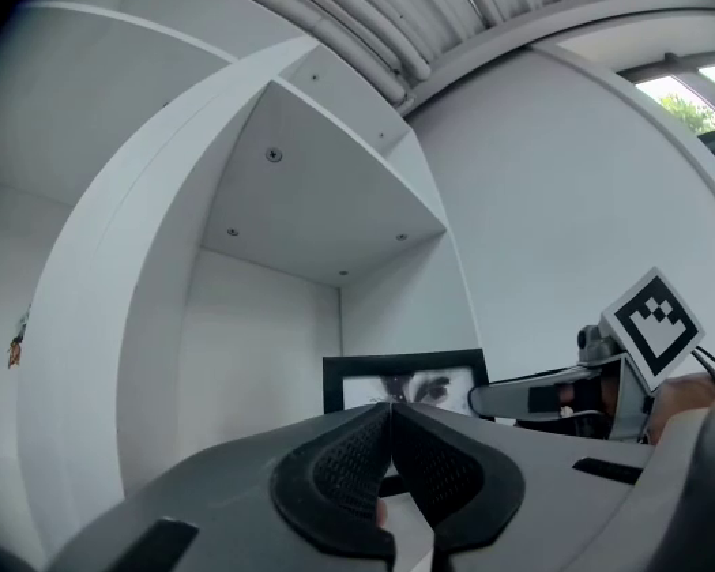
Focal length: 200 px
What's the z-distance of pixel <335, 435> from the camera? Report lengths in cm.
Looking through the camera, pixel <335, 435> is about 6.5 cm away.
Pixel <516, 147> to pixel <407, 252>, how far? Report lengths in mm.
The distance from pixel <516, 147> to pixel <407, 252> is 655 mm.
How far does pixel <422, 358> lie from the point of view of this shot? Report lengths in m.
In this image, the depth of pixel <422, 358> is roughly 0.163 m.
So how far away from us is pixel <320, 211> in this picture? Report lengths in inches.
Relative to the camera, pixel <320, 211> sits at a depth of 9.2 in.
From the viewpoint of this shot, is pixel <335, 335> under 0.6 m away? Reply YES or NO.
YES.
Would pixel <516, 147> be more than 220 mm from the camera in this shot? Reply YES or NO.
YES.
